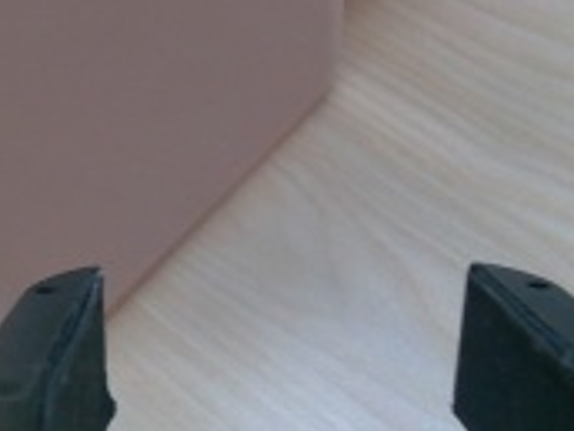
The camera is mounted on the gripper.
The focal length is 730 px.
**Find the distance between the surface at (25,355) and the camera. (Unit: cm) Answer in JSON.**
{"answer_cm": 7.5}

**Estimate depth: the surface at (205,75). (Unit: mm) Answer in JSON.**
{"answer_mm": 182}

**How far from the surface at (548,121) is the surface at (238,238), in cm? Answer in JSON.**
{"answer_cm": 10.1}

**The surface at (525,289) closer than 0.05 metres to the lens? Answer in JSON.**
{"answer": false}

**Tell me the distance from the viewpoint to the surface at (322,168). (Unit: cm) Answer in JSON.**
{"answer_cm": 22.9}

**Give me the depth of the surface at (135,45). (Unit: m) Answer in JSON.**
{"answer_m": 0.157}

